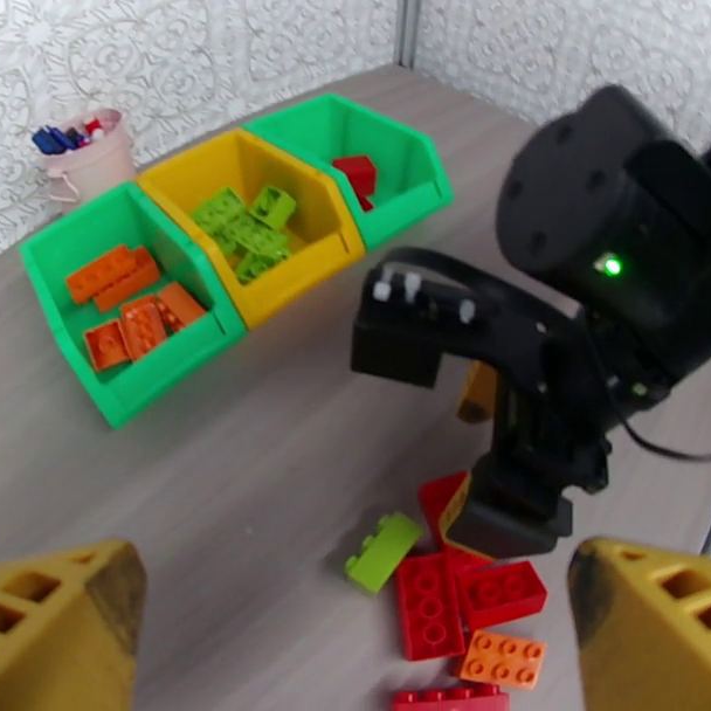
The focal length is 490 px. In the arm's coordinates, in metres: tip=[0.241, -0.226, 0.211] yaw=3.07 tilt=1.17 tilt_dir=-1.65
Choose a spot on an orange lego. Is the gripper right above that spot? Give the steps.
Orange lego: at (501, 660)
Spot straight below the gripper: (339, 642)
Gap right in the image ≈ 0.093 m
Gap up in the image ≈ -0.020 m
Image right, in the arm's axes = (cos(yaw), sin(yaw)) = (cos(3.07), sin(3.07)) = (-0.997, 0.072)
Image up, in the arm's axes = (-sin(yaw), cos(yaw)) = (-0.072, -0.997)
Move = gap right * image right + gap up * image up = 0.093 * (-0.997, 0.072) + (-0.020) * (-0.072, -0.997) = (-0.091, 0.027) m
New position = tip + move = (0.241, -0.226) + (-0.091, 0.027) = (0.150, -0.199) m
Distance to move = sqrt((-0.091)^2 + 0.027^2) = 0.095 m
Lined up (within 0.02 m)? 0.095 >= 0.02, so no
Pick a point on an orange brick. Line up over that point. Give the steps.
Orange brick: at (146, 275)
Spot straight below the gripper: (339, 642)
Gap right in the image ≈ -0.169 m
Gap up in the image ≈ 0.276 m
Image right, in the arm's axes = (cos(yaw), sin(yaw)) = (cos(3.07), sin(3.07)) = (-0.997, 0.072)
Image up, in the arm's axes = (-sin(yaw), cos(yaw)) = (-0.072, -0.997)
Move = gap right * image right + gap up * image up = -0.169 * (-0.997, 0.072) + 0.276 * (-0.072, -0.997) = (0.149, -0.287) m
New position = tip + move = (0.241, -0.226) + (0.149, -0.287) = (0.390, -0.513) m
Distance to move = sqrt(0.149^2 + (-0.287)^2) = 0.323 m
Already lined up (within 0.02 m)? 0.323 >= 0.02, so no
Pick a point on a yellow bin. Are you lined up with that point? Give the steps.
Yellow bin: at (237, 161)
Spot straight below the gripper: (339, 642)
Gap right in the image ≈ -0.104 m
Gap up in the image ≈ 0.404 m
Image right, in the arm's axes = (cos(yaw), sin(yaw)) = (cos(3.07), sin(3.07)) = (-0.997, 0.072)
Image up, in the arm's axes = (-sin(yaw), cos(yaw)) = (-0.072, -0.997)
Move = gap right * image right + gap up * image up = -0.104 * (-0.997, 0.072) + 0.404 * (-0.072, -0.997) = (0.075, -0.410) m
New position = tip + move = (0.241, -0.226) + (0.075, -0.410) = (0.316, -0.636) m
Distance to move = sqrt(0.075^2 + (-0.410)^2) = 0.417 m
Lined up (within 0.02 m)? 0.417 >= 0.02, so no
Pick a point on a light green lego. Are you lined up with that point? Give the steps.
Light green lego: at (397, 537)
Spot straight below the gripper: (339, 642)
Gap right in the image ≈ 0.032 m
Gap up in the image ≈ 0.060 m
Image right, in the arm's axes = (cos(yaw), sin(yaw)) = (cos(3.07), sin(3.07)) = (-0.997, 0.072)
Image up, in the arm's axes = (-sin(yaw), cos(yaw)) = (-0.072, -0.997)
Move = gap right * image right + gap up * image up = 0.032 * (-0.997, 0.072) + 0.060 * (-0.072, -0.997) = (-0.036, -0.058) m
New position = tip + move = (0.241, -0.226) + (-0.036, -0.058) = (0.205, -0.284) m
Distance to move = sqrt((-0.036)^2 + (-0.058)^2) = 0.068 m
Lined up (within 0.02 m)? 0.068 >= 0.02, so no
